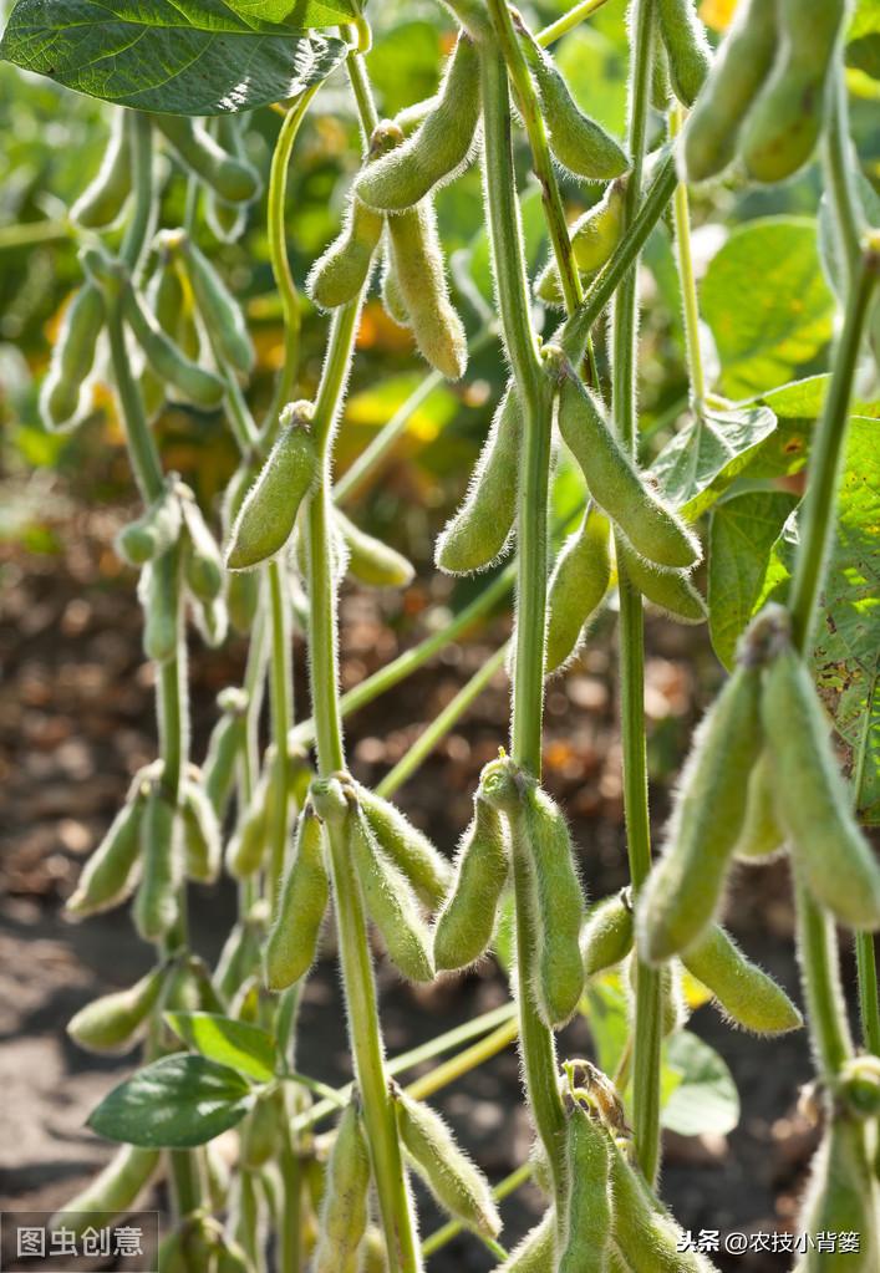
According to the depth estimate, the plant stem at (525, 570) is 410 mm from the camera.
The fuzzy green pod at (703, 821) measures 11 mm across.
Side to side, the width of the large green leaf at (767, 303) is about 53 mm.
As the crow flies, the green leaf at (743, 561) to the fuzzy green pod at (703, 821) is 149 mm.
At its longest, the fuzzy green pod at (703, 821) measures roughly 49 mm.
